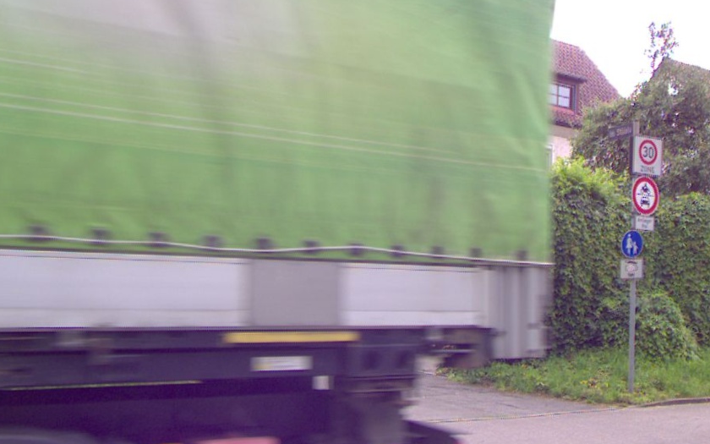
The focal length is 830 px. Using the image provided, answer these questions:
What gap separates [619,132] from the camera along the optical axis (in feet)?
12.9

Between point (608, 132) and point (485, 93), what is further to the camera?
point (608, 132)

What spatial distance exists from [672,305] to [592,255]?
12469 millimetres

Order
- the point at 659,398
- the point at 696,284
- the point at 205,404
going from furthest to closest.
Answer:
the point at 696,284 → the point at 659,398 → the point at 205,404

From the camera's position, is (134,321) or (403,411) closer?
(134,321)

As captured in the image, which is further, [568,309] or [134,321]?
[568,309]

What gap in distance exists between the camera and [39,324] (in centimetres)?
259

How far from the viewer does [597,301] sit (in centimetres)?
383

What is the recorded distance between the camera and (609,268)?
389 cm

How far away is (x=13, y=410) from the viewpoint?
3.99 metres

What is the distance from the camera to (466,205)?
3.51 metres

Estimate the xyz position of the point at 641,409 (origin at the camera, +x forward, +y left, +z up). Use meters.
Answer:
(11.43, -4.03, -2.53)

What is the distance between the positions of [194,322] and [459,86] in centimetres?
148

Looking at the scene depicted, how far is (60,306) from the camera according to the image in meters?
2.62

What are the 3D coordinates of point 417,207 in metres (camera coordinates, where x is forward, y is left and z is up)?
(3.38, -0.26, 0.05)

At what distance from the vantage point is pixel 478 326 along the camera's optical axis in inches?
137

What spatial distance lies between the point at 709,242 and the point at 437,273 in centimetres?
1454

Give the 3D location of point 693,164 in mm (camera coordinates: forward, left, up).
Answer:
(18330, -7465, 1214)

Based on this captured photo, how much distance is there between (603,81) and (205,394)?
2282mm

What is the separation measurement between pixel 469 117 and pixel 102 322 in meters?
1.71

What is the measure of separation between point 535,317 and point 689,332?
13439mm

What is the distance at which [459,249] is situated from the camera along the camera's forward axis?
3.48m

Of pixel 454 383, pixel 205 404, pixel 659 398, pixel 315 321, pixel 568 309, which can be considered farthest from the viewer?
pixel 659 398
